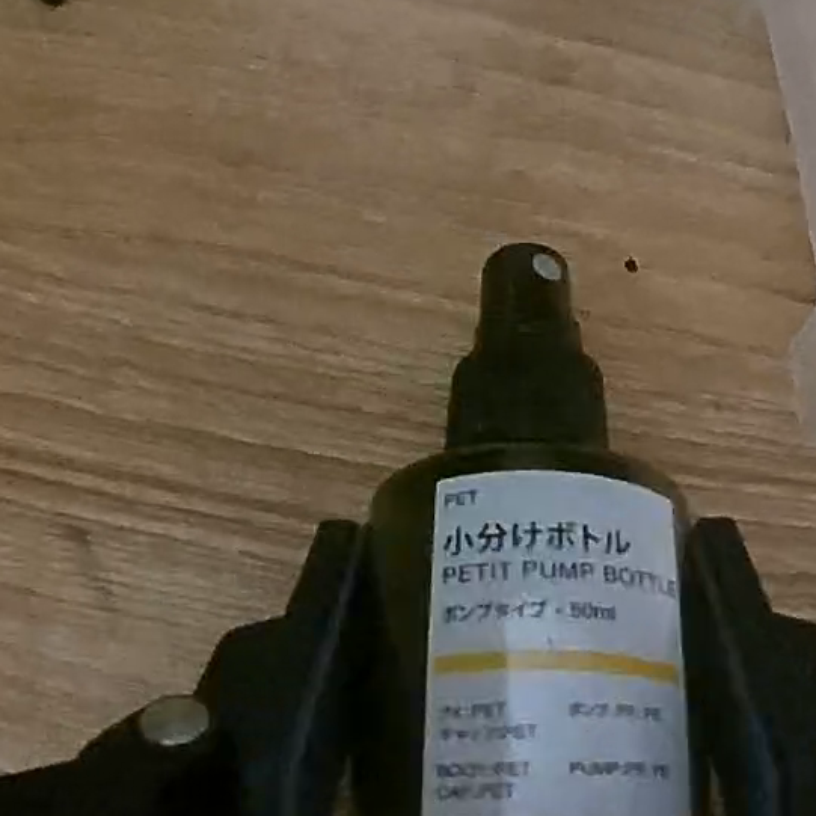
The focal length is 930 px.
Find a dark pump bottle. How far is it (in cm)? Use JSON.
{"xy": [527, 763], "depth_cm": 7.8}
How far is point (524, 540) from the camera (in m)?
0.092
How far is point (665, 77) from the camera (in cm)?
22.7
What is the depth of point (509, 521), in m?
0.093
